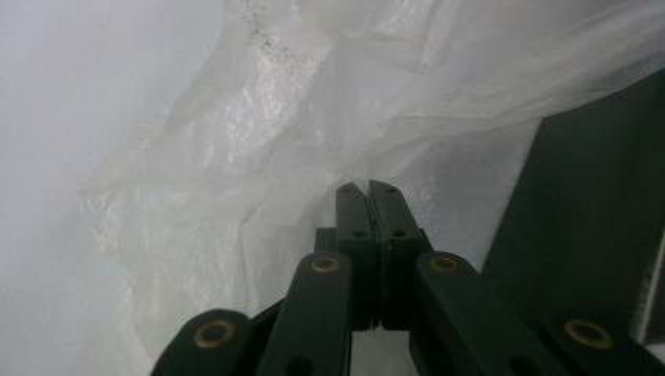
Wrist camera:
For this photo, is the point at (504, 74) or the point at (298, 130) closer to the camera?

the point at (298, 130)

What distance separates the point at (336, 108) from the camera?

roughly 0.12 metres

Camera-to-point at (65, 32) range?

roughly 0.12 metres

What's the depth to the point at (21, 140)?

roughly 0.11 metres

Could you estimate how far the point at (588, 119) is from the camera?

roughly 0.12 metres

